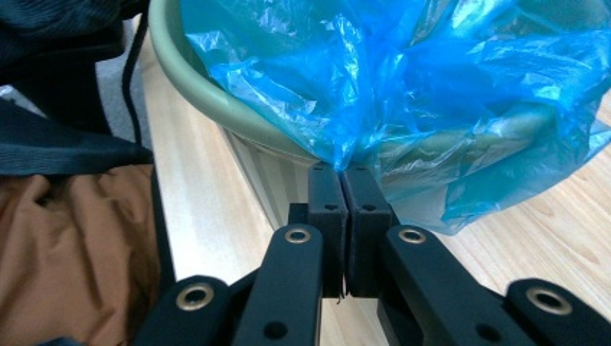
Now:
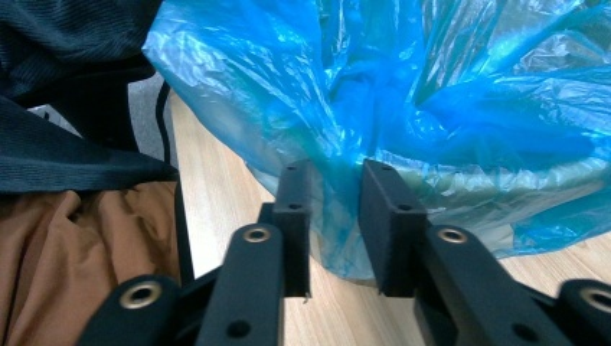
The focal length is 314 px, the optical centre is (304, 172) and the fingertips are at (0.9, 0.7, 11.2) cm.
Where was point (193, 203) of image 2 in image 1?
[169, 185]
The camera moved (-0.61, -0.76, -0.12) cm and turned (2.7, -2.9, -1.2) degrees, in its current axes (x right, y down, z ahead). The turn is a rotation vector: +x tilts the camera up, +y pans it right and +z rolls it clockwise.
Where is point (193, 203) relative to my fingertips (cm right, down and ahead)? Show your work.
Same point in image 1: (169, 185)
Lens distortion: small
Without the rotation = (169, 185) rotated by (-2.7, 2.9, 1.2) degrees = (187, 197)
Parallax in x = 187 - 193 = -6 px, too small to triangulate
Depth by eye ~ 33.2 cm
Right of the camera = (x - centre x) * depth / focal length = (193 - 304) * 33.2 / 314 = -11.7 cm
Down from the camera = (y - centre y) * depth / focal length = (203 - 172) * 33.2 / 314 = 3.3 cm
Offset = (right, down, depth) - fingertips = (-11.7, 3.3, 33.2) - (0.9, 0.7, 11.2) = (-12.6, 2.6, 22.0) cm
Is that point where the fingertips would close? no
